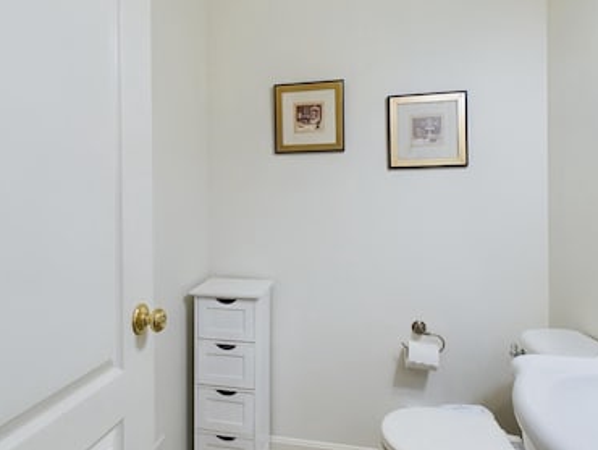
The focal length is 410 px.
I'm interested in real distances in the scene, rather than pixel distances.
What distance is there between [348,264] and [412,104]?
76cm

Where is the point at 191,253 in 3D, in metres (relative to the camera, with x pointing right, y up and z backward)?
(-0.49, -0.12, -1.80)

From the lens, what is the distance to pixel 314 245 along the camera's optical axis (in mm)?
1951

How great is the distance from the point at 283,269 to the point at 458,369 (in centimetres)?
86

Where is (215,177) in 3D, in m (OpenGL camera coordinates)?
(-0.42, 0.23, -1.99)

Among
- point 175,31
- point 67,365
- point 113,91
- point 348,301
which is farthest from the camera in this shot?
point 348,301

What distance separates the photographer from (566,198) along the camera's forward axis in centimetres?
170

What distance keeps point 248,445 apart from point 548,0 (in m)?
2.18

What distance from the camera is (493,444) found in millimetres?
1393

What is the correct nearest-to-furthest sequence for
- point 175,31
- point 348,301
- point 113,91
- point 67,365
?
point 67,365 < point 113,91 < point 175,31 < point 348,301

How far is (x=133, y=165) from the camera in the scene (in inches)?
32.4

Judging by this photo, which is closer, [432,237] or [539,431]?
[539,431]

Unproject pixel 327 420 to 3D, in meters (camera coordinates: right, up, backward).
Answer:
(0.12, -0.90, -1.96)

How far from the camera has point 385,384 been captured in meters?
1.92

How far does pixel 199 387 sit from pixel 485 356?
122cm

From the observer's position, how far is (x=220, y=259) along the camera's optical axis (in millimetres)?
2010

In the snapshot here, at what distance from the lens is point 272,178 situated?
196cm

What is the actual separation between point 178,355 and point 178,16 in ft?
4.61

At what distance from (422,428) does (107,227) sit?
4.10 ft

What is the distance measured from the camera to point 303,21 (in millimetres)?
1918

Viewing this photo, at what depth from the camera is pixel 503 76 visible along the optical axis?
1818 mm

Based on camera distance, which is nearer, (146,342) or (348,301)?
(146,342)

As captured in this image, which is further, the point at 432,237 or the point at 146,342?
the point at 432,237
